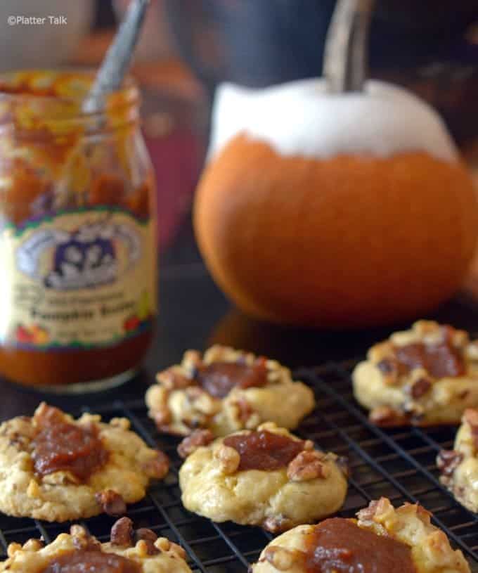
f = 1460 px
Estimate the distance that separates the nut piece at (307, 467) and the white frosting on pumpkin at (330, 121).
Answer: 19.1 cm
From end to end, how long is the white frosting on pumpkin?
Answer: 10.4 cm
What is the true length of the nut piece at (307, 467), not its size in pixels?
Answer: 1.4 cm
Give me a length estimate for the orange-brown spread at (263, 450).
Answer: 2.8 cm
